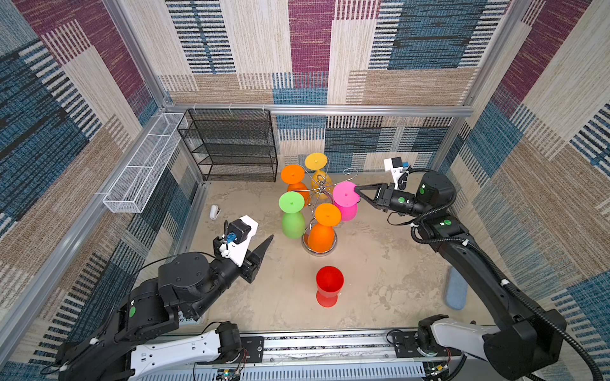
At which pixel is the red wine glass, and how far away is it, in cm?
(329, 282), 79.6 cm
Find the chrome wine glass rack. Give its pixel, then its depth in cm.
(321, 253), 96.4 cm
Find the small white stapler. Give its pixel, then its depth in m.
(215, 210), 1.053 m
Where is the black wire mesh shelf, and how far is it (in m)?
(227, 145), 1.126 m
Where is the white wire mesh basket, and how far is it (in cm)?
(131, 190), 72.0 cm
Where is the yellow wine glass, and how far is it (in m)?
(322, 185), 0.741 m
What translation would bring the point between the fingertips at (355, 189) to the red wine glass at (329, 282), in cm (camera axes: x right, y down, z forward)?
-6.1, 30.3, 11.8
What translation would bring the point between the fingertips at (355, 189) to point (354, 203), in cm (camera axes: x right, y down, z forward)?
-0.3, 4.0, -0.1
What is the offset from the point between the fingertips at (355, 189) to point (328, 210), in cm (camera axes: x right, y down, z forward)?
-7.4, 6.1, 1.0
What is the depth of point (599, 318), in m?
0.56
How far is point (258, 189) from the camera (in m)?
1.18
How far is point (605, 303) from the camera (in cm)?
54.7
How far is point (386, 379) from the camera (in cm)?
71.4
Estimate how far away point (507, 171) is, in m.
0.80
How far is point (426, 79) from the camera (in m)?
0.90
